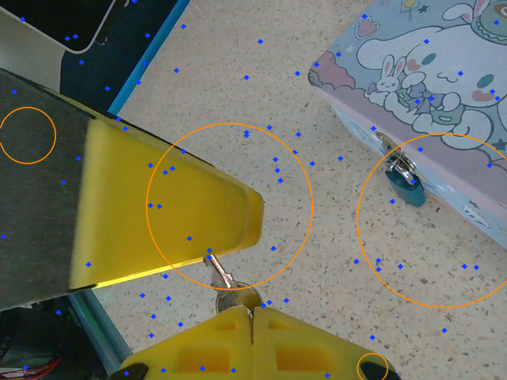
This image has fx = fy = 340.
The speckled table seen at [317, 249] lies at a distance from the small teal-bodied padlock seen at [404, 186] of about 82 mm.
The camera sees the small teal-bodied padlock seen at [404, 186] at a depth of 218 mm.
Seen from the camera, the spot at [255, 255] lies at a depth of 297 mm.
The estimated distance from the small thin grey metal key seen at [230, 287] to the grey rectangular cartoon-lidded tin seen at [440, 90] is 155 mm.
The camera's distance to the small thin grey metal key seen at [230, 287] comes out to 94 mm.
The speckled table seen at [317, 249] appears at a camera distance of 266 mm.
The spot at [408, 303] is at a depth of 212 mm.
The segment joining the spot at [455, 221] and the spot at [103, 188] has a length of 219 mm.
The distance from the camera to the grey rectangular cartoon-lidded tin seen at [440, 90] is 180 mm.
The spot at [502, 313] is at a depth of 184 mm.
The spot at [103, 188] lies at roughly 68 mm from the camera.
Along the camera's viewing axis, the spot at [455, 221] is 218 mm out.
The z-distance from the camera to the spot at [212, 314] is 296 mm.
